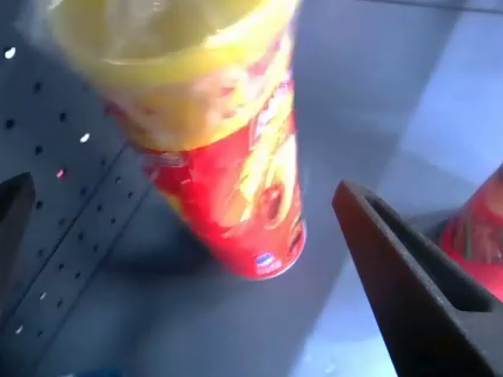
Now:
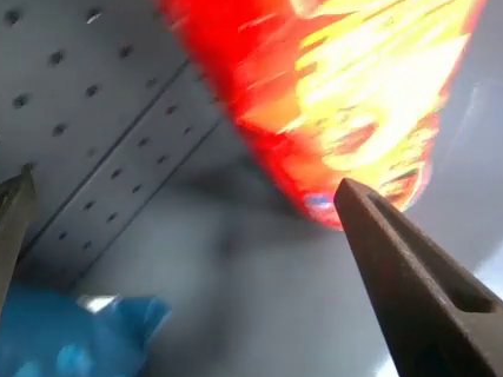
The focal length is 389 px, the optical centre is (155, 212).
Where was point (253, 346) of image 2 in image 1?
out of view
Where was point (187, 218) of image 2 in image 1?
[124, 294]
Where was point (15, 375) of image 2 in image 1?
out of view
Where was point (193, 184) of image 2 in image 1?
[125, 264]
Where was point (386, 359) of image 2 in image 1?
[294, 376]
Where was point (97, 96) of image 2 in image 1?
[44, 206]
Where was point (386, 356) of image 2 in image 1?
[294, 373]
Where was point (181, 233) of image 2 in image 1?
[122, 307]
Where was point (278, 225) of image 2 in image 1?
[198, 287]
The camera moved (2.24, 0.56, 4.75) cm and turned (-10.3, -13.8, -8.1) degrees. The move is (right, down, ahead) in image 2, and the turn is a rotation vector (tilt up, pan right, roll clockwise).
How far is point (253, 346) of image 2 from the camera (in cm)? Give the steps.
Match in image 1: out of view, so can't triangulate
Depth ≈ 19.8 cm
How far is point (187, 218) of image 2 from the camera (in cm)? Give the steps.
Match in image 1: (124, 294)
Lens distortion: small
With the camera's turn undone = (124, 294) rotated by (10.3, 13.8, 8.1) degrees = (212, 225)
Shift in x = 212 - 187 = 25 px
Pixels from centre = 212 - 155 = 57 px
Depth = (focal length · move right - pixels from centre · move ahead) / shift = (389 · 2.24 - 57 · 4.75) / 25 = (871.36 - 270.75) / 25 = 600.61 / 25 = 24.0 cm
